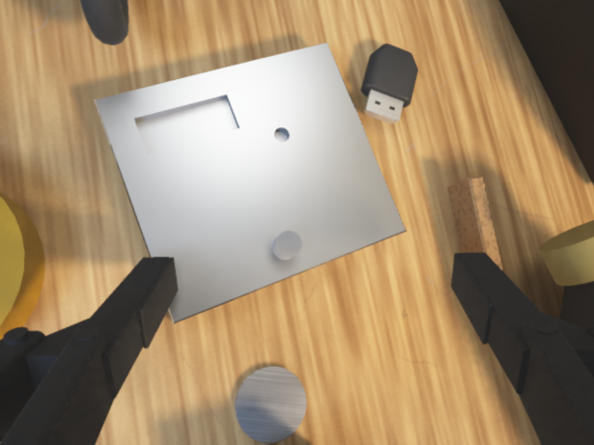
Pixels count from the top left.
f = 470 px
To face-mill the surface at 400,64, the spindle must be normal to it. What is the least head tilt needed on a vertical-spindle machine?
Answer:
approx. 1 degree
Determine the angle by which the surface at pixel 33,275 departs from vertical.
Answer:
approx. 0 degrees
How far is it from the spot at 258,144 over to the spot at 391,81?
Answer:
approx. 6 cm
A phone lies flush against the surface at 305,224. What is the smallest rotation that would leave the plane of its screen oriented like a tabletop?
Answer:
approx. 0 degrees
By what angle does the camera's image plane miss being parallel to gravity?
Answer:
approx. 74 degrees
